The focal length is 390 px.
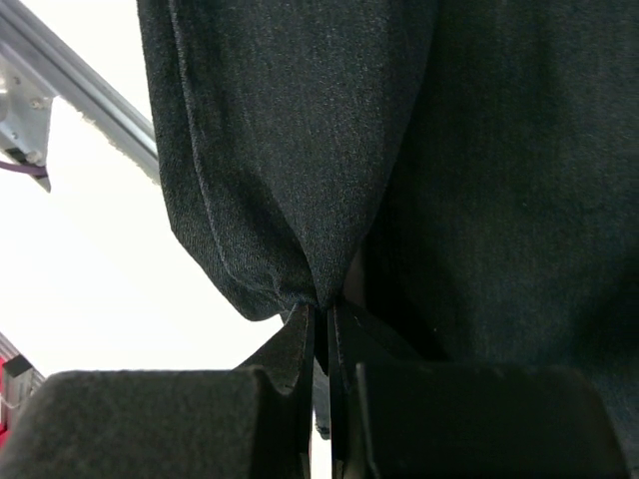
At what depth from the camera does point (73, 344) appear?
0.515 m

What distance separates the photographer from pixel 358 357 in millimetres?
86

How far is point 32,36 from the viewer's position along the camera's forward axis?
1.035 feet

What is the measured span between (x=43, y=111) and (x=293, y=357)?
1.231ft

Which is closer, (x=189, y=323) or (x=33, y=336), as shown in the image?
(x=189, y=323)

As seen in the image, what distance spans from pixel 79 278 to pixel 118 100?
0.233m

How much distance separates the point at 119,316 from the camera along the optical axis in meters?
0.429

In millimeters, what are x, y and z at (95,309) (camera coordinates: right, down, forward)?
(-264, 78, 448)

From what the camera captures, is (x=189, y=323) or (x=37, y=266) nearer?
(x=189, y=323)

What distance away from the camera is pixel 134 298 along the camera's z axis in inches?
15.71

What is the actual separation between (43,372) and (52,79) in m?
0.494

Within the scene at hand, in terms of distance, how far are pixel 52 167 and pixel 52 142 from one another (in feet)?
0.091

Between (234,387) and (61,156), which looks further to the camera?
(61,156)

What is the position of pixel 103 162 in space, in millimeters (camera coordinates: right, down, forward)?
(-190, -69, 335)

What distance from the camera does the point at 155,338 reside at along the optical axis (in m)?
0.412

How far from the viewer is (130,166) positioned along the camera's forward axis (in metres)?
0.321

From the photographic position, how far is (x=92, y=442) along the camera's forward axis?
31 mm
